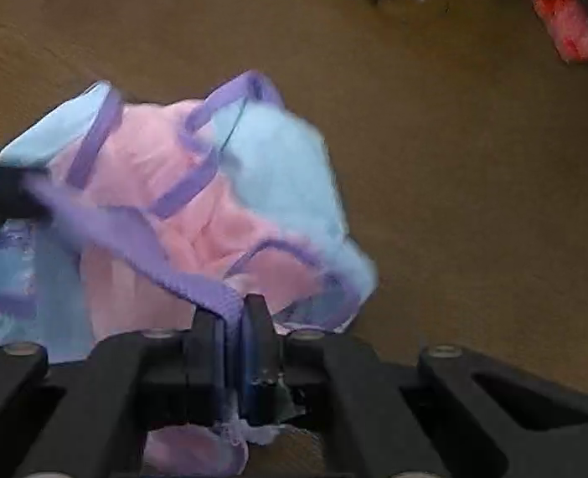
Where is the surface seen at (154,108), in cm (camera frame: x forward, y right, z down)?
(35.2, -8.1, -7.6)

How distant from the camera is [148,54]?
1.301 feet

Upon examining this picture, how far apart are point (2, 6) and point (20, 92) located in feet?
0.328

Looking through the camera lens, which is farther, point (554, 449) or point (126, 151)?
point (126, 151)

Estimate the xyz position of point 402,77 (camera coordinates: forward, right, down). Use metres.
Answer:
(0.397, 0.072, -0.105)

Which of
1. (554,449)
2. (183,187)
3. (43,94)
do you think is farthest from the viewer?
(43,94)

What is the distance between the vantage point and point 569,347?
311 mm

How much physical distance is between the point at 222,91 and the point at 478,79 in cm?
17.5

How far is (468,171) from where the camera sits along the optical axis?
1.190ft

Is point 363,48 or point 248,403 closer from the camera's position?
point 248,403

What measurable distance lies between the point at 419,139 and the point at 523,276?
10.6 centimetres

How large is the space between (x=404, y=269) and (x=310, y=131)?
10.0 cm

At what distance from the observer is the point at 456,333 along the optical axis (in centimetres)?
31.4

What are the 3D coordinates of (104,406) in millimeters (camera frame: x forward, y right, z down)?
(75, -23, 22)

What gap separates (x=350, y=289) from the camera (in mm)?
296

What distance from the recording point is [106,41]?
40.0 centimetres

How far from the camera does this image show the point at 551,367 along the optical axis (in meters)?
0.306

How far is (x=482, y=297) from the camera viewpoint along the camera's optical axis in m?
0.325

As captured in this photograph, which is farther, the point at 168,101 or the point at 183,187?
the point at 168,101

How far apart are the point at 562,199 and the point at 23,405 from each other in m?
0.346

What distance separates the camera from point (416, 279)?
0.329m

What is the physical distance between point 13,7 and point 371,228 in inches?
12.35

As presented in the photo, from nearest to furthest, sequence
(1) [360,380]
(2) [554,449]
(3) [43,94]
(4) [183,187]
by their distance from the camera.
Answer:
(2) [554,449] → (1) [360,380] → (4) [183,187] → (3) [43,94]
